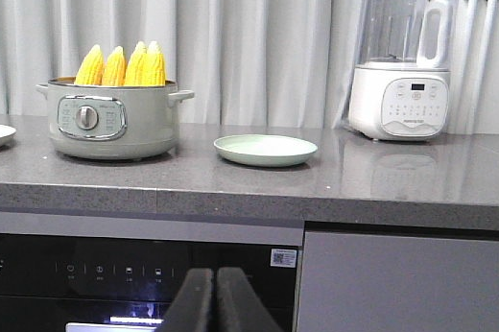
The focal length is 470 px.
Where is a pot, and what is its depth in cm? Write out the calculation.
Location: (96, 122)
Opposite edges: (48, 116), (178, 122)
Apparent size = sqrt((178 - 48)**2 + (122 - 116)**2) = 130 px
Actual size ~ 23.1 cm
Distance = focal length * actual size / apparent size = 470 * 23.1 / 130 = 83.5 cm
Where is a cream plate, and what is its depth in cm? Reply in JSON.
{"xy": [269, 147], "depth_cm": 97.9}
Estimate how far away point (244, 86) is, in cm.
130.8
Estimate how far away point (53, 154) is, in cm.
90.6
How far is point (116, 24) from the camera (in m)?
1.249
